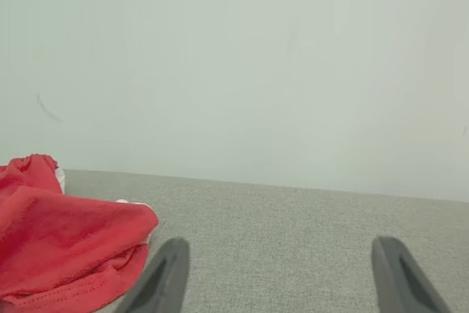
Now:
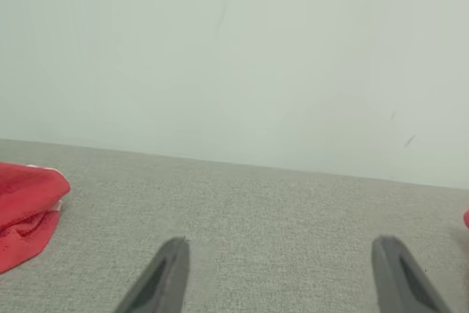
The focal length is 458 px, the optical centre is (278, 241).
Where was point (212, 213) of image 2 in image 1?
[295, 244]
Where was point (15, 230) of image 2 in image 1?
[111, 265]
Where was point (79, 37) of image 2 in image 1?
[154, 69]
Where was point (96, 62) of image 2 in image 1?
[170, 93]
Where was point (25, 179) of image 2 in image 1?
[119, 215]
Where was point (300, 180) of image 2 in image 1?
[378, 206]
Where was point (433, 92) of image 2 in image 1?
out of view
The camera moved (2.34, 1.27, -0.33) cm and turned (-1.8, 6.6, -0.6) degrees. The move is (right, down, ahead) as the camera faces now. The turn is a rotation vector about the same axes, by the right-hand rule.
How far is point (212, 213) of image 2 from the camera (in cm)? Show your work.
Same point in image 1: (295, 244)
Lens distortion: small
With the camera's turn undone = (295, 244) rotated by (1.8, -6.6, 0.6) degrees = (242, 229)
Shift in x = 242 - 212 = 30 px
Pixels from centre = 242 - 278 = -36 px
Depth = (focal length × move right - pixels from centre × move ahead) / shift = (458 × 2.34 - (-36) × (-0.33)) / 30 = (1071.72 - 11.88) / 30 = 1059.84 / 30 = 35.3 cm
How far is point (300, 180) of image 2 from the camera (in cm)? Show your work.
Same point in image 1: (378, 206)
Lens distortion: small
With the camera's turn undone = (378, 206) rotated by (1.8, -6.6, 0.6) degrees = (324, 193)
Shift in x = 324 - 300 = 24 px
Pixels from centre = 324 - 278 = 46 px
Depth = (focal length × move right - pixels from centre × move ahead) / shift = (458 × 2.34 - 46 × (-0.33)) / 24 = (1071.72 - (-15.18)) / 24 = 1086.9 / 24 = 45.3 cm
